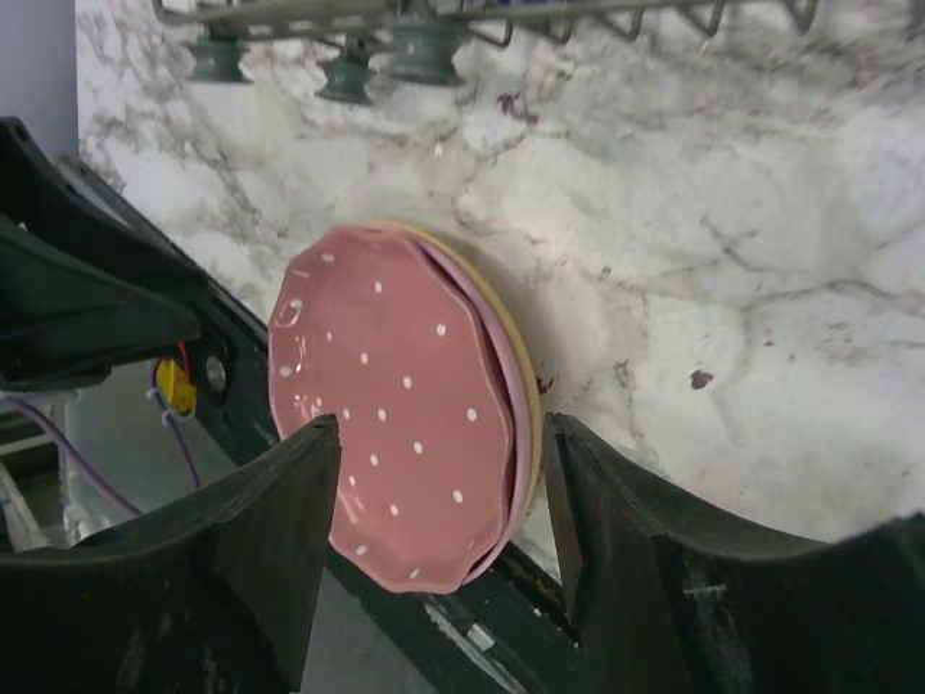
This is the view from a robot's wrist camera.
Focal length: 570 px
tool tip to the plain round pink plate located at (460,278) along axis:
4.2 inches
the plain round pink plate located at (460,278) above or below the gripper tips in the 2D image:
above
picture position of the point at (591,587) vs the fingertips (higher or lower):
lower
